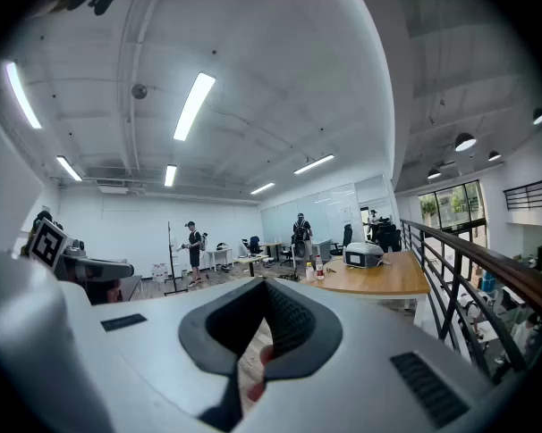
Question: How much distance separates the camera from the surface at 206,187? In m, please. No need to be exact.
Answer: 5.0 metres

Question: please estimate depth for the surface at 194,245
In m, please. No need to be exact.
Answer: 3.3 metres

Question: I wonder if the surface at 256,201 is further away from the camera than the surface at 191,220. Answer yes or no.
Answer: yes

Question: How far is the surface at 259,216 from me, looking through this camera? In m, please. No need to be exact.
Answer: 6.8 metres

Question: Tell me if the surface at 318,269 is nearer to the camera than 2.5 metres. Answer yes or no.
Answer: yes

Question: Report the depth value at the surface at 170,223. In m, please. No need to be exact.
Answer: 4.1 metres

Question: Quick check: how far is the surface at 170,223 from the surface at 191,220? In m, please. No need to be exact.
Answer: 0.8 metres

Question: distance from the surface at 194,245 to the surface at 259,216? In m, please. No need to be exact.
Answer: 3.9 metres

